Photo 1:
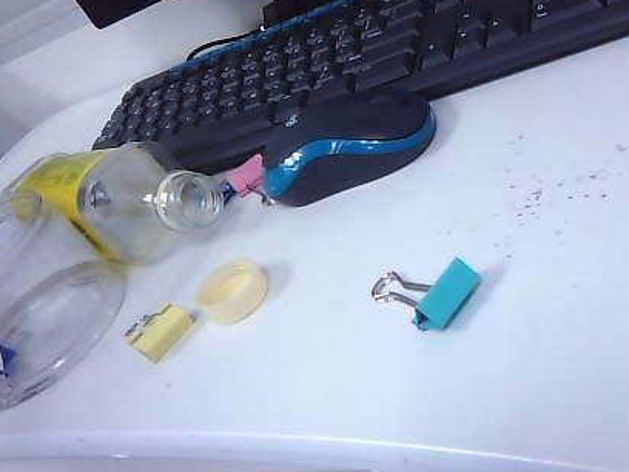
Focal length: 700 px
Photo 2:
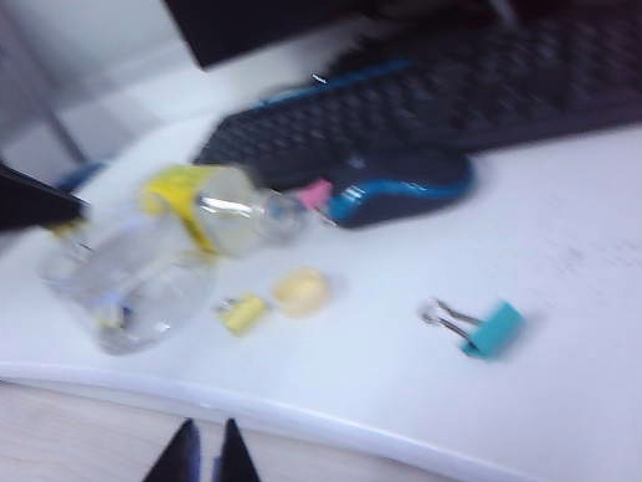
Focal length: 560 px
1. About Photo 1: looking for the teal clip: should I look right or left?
right
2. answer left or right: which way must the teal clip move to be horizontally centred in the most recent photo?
left
